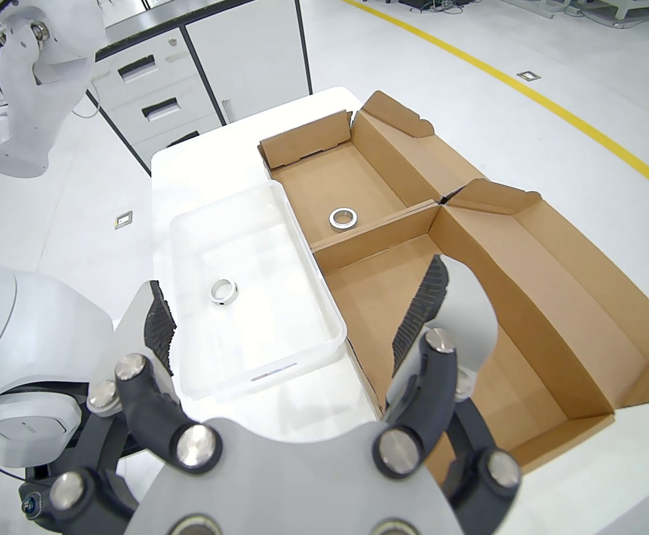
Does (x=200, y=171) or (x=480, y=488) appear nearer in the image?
(x=480, y=488)

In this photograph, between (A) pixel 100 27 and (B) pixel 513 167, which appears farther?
(B) pixel 513 167

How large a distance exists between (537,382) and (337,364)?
0.819ft

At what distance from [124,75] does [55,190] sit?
1832mm

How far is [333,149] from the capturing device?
62.2 centimetres

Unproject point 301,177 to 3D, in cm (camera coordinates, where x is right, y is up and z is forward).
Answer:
(-5.7, 19.7, 58.4)

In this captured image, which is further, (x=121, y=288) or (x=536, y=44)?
(x=536, y=44)

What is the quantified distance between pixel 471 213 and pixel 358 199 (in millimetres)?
198

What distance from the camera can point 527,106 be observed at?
1.71 metres

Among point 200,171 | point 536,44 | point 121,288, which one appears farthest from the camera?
point 536,44

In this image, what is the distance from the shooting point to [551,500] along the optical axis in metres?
0.27

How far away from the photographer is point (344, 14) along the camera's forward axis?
3067 millimetres

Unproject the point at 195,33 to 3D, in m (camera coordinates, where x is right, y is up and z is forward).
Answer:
(-0.398, 0.721, 0.755)

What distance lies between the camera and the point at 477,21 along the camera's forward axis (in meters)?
2.49

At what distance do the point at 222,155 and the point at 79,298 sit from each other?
0.45 meters

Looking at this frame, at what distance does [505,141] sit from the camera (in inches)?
61.96

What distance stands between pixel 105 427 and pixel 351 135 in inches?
26.11

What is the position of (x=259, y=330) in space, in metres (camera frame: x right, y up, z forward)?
(-0.104, -0.098, 0.410)

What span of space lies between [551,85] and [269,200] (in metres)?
2.40

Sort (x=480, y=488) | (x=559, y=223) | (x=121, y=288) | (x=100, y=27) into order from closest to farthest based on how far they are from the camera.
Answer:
1. (x=480, y=488)
2. (x=100, y=27)
3. (x=559, y=223)
4. (x=121, y=288)

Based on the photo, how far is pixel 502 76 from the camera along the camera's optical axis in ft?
6.28

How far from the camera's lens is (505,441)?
307mm

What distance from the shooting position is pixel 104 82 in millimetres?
760
